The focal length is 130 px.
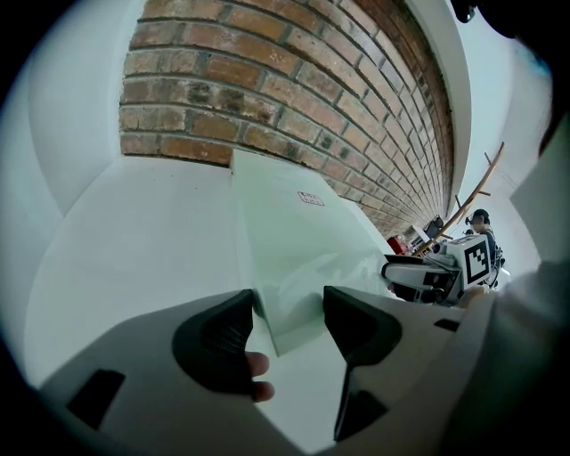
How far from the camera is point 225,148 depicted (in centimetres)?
26.7

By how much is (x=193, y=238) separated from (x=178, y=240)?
0.02 metres

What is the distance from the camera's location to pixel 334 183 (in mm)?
451

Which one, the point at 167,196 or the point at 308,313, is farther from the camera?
the point at 167,196

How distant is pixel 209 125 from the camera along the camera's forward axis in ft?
0.72

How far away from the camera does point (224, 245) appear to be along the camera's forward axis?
6.80 inches

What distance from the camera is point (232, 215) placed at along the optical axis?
8.43 inches

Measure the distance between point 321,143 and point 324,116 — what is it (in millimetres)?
73

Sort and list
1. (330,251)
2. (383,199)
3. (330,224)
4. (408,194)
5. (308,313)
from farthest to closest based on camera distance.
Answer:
1. (408,194)
2. (383,199)
3. (330,224)
4. (330,251)
5. (308,313)

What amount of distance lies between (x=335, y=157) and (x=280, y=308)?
0.42m

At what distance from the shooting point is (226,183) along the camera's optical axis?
25.9cm

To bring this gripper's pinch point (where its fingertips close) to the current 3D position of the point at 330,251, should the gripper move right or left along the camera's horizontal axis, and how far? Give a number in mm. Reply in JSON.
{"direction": "right", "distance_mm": 37}

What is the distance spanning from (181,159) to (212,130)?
0.10 meters

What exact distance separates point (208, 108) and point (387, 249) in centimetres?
62.2

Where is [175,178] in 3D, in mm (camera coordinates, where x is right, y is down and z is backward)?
(-205, -88, -207)

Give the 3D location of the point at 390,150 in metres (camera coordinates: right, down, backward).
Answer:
(0.399, -0.286, -0.395)

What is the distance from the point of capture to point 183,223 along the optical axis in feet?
0.54

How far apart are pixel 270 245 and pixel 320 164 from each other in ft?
1.15

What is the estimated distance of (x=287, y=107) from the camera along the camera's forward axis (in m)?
0.24

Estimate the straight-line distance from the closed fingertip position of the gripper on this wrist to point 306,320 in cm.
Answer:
3.0

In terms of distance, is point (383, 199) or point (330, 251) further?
point (383, 199)

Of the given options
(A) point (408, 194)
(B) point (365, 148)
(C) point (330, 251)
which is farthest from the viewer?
(A) point (408, 194)

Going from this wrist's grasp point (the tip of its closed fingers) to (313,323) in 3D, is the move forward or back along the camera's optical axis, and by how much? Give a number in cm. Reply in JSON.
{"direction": "back", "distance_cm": 2.3}

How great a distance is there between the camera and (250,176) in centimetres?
15.0

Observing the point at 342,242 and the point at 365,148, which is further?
the point at 365,148

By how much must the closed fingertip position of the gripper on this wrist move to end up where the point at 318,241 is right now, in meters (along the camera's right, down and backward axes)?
(0.024, -0.038, -0.018)

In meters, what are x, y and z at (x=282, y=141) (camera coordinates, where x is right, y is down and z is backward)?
(-0.005, -0.204, -0.296)
